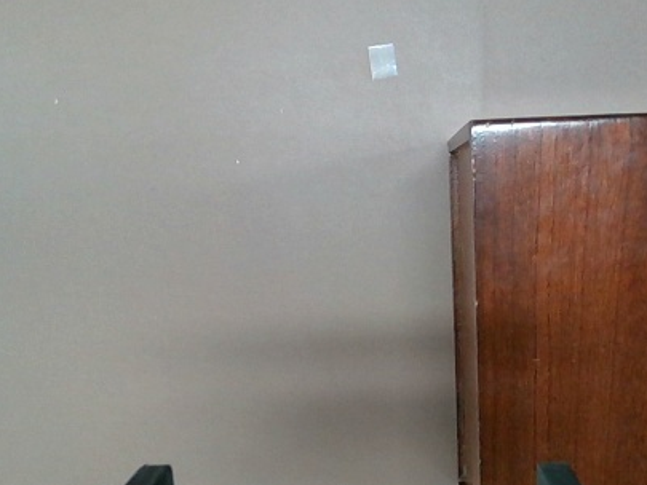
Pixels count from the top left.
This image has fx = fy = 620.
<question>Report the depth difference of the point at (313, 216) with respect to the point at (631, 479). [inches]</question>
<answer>8.6 in</answer>
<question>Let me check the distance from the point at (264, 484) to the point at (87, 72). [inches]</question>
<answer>17.3 in</answer>
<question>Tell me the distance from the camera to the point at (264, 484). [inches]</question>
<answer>24.8 in</answer>
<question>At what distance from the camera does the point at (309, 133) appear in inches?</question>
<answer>23.2 in</answer>
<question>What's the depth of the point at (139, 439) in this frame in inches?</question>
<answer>25.3 in</answer>
